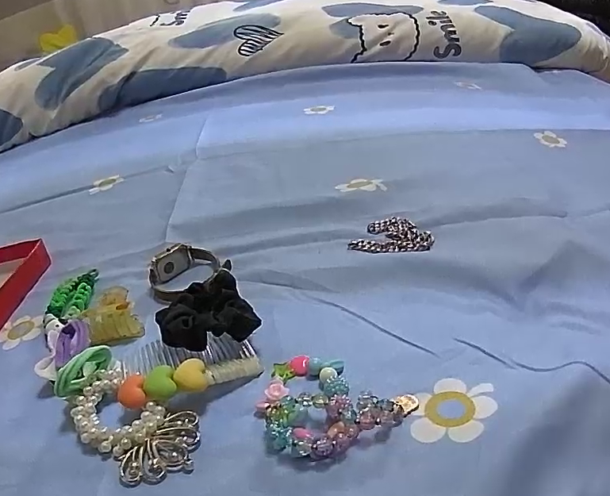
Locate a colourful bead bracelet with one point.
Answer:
(317,425)

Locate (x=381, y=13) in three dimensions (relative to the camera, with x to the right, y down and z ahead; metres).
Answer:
(0.177, -0.529, 0.994)

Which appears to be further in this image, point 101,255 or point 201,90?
point 201,90

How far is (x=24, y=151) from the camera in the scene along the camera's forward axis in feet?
2.940

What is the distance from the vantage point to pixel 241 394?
25.9 centimetres

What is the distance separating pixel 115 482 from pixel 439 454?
158mm

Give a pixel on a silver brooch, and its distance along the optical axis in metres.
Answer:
(159,453), 0.221 metres

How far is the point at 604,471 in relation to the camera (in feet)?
0.594

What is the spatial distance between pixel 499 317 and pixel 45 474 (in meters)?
0.287

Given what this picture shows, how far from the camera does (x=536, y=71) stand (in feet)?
3.221

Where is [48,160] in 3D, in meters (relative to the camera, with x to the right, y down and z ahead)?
(-0.438, -0.177, 0.775)

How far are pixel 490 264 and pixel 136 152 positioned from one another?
1.785ft

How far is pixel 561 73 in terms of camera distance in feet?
3.194

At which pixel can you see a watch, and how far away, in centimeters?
(178, 271), 39.3 centimeters

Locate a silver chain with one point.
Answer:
(393, 236)

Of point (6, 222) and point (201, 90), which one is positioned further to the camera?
point (201, 90)

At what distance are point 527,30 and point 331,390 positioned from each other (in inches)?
42.92

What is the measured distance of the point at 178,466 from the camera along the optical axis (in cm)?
21.5

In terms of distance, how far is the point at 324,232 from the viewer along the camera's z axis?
0.418 m

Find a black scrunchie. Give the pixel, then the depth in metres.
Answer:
(206, 314), 0.269 metres

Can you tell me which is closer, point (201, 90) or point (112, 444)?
point (112, 444)

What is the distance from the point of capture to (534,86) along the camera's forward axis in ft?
2.819
